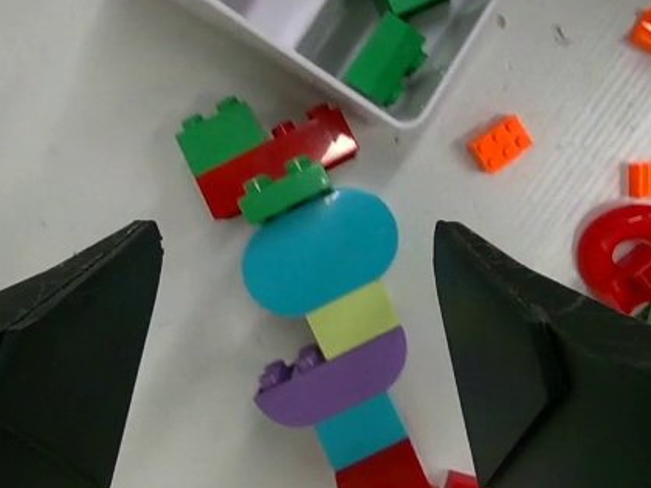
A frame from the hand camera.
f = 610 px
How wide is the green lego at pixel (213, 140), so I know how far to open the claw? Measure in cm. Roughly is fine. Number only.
2
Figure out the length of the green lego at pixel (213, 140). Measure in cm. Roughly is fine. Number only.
3
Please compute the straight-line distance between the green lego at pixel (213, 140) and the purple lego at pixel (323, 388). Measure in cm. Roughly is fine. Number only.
10
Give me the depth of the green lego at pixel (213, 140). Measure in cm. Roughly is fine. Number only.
24
